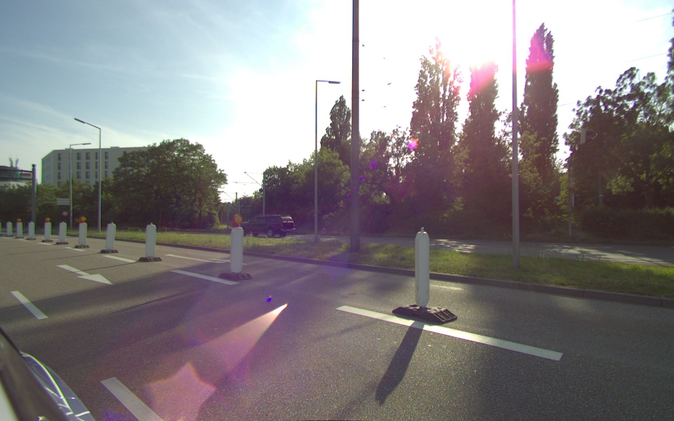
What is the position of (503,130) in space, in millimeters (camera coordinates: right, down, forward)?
(15404, -6883, 31399)

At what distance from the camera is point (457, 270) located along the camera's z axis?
7.94 m

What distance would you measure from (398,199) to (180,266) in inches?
1179

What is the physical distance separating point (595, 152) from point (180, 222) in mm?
46268

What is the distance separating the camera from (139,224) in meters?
57.7

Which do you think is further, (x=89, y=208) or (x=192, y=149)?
(x=89, y=208)

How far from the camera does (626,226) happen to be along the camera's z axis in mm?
21756

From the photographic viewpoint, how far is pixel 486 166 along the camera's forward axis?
2737 centimetres

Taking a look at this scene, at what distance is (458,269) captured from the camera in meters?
8.04

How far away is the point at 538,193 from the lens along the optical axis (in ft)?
81.9

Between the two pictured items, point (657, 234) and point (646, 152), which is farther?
point (657, 234)

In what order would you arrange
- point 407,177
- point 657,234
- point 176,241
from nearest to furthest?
point 176,241 → point 657,234 → point 407,177

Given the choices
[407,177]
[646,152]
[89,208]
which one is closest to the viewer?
[646,152]

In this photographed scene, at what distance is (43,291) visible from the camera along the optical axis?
724 cm

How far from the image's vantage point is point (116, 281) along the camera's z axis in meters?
8.02

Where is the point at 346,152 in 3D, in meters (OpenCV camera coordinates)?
(2.54, -9.38, 59.12)

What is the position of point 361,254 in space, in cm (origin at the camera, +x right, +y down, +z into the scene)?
(100, 147, 1168)

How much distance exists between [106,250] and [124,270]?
779 centimetres

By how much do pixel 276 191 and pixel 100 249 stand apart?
4077 centimetres

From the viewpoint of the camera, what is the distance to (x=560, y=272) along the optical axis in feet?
24.7

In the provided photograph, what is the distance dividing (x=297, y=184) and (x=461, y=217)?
2904cm

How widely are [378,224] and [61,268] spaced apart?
24.2m
